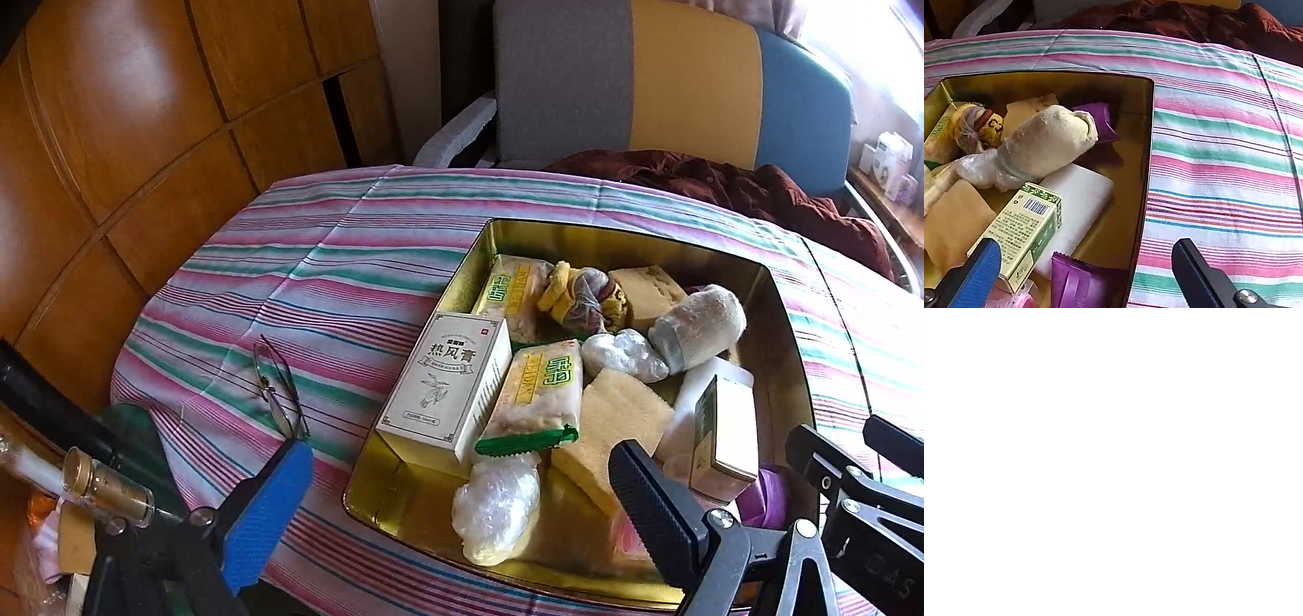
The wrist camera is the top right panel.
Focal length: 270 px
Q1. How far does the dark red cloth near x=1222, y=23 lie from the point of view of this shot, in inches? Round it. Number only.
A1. 26

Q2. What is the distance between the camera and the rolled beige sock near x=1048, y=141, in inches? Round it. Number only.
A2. 8

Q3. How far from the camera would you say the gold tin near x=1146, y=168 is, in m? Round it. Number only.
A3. 0.19

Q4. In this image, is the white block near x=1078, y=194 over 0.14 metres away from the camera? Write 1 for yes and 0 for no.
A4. 1

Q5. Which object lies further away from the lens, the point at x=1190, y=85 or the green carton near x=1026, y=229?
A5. point at x=1190, y=85

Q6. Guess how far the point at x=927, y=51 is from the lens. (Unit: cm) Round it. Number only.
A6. 46

